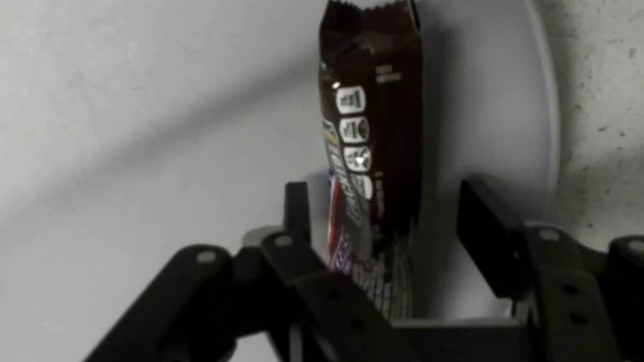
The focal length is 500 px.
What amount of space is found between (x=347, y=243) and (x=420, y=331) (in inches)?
2.70

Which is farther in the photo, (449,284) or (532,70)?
(449,284)

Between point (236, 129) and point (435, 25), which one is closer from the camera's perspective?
point (435, 25)

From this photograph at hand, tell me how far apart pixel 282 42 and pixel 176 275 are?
8.7cm

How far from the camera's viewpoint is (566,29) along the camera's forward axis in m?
0.161

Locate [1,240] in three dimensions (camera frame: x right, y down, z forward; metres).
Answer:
(-0.128, 0.024, 0.195)

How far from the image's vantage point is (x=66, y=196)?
0.187 m

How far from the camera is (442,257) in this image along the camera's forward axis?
0.603 ft

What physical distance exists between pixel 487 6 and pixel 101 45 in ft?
0.413

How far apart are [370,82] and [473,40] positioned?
0.041m

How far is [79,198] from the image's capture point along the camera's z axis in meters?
0.187

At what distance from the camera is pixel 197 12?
16.0 centimetres

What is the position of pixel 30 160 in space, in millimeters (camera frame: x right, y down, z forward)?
(-110, -8, 182)

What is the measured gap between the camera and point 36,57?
6.64 inches

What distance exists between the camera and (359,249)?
15.7cm

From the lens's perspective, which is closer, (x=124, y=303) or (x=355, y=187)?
(x=355, y=187)

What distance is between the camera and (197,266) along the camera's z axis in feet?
0.367

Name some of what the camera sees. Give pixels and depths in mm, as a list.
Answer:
- round grey plate [90, 86]: 171 mm
- dark brown wrapped candy bar [382, 74]: 136 mm
